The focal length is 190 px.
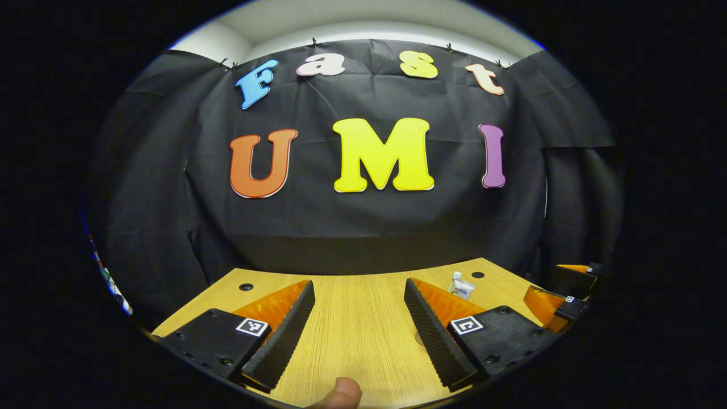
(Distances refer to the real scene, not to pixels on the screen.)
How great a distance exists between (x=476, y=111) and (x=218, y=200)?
0.86 m

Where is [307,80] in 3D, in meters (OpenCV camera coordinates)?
(-0.151, -0.408, 0.371)

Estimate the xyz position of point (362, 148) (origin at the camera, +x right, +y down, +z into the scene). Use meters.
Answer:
(0.001, -0.166, 0.421)

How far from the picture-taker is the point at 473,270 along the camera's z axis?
447 millimetres

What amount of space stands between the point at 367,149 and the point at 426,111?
0.732ft

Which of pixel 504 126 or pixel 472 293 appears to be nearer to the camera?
pixel 472 293

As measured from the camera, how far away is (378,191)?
450 mm

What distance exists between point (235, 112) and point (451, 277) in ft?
2.78

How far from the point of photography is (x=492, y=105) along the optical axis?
1.440 ft

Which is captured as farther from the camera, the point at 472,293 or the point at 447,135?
the point at 447,135

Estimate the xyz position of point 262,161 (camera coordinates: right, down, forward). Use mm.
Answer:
(-257, -140, 407)

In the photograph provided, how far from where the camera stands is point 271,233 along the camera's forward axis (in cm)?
43.2

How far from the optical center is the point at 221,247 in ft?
1.37

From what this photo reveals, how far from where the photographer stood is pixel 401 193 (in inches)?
18.02

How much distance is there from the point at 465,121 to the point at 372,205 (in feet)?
1.39

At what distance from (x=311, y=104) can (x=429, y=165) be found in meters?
0.36

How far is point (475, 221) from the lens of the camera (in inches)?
19.28

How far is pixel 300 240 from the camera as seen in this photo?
44.6cm

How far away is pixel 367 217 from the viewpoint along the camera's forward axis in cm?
45.7

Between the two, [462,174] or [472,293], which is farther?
[462,174]

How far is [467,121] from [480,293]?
55.9 cm
